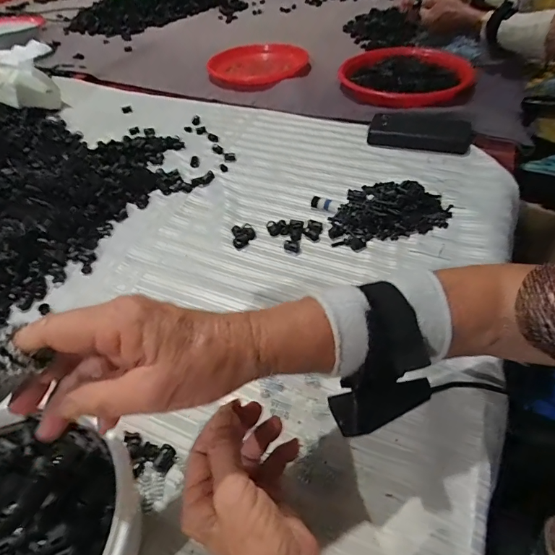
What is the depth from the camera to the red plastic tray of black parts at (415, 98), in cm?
64.3
